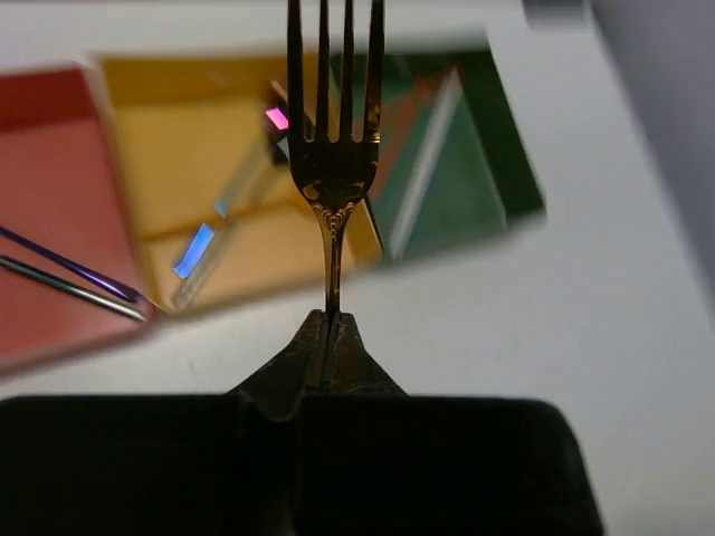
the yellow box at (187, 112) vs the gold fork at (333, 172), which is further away the yellow box
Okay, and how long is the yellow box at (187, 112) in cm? ~20.3cm
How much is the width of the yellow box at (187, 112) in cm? ~13.0cm
